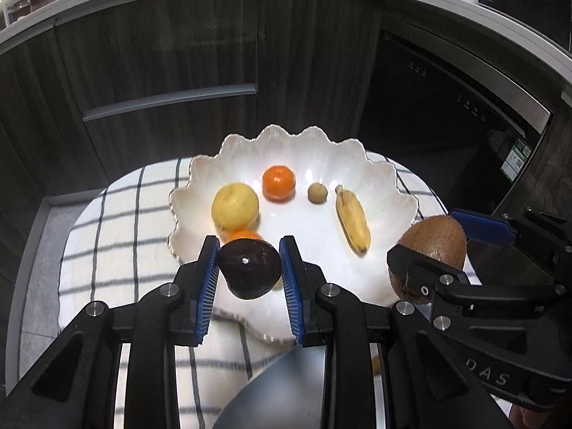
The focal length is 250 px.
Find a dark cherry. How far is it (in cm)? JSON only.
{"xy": [251, 265], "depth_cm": 9.9}
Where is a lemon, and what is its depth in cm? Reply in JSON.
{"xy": [235, 206], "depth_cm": 27.2}
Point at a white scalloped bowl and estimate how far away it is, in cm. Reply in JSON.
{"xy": [310, 154], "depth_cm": 36.2}
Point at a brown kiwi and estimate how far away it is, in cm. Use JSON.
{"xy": [440, 238], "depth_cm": 11.4}
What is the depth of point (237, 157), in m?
0.347
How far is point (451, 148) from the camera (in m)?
0.479
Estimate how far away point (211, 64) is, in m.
0.686
